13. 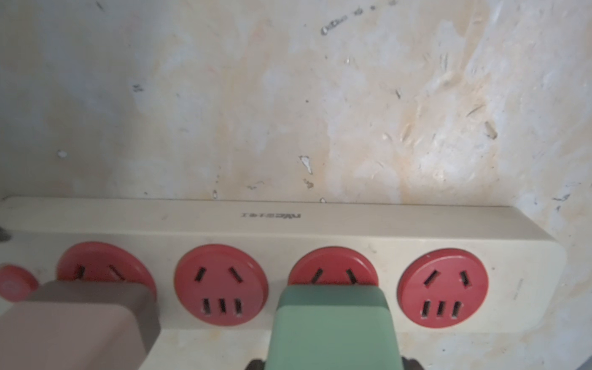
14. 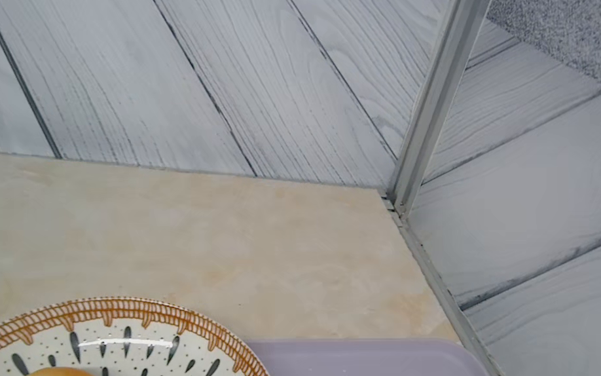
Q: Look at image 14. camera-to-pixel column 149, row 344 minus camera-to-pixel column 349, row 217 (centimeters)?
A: -22.2 cm
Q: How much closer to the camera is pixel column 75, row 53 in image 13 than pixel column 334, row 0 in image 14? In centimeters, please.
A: 39.6 cm
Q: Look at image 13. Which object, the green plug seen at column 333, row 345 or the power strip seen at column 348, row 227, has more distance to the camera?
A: The power strip
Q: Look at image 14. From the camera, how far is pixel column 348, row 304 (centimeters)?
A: 38.6 cm
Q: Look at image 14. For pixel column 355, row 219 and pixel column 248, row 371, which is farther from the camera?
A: Pixel column 355, row 219
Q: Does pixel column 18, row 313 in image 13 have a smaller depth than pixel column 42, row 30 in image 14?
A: Yep
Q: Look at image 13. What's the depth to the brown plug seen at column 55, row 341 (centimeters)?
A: 9.1 cm
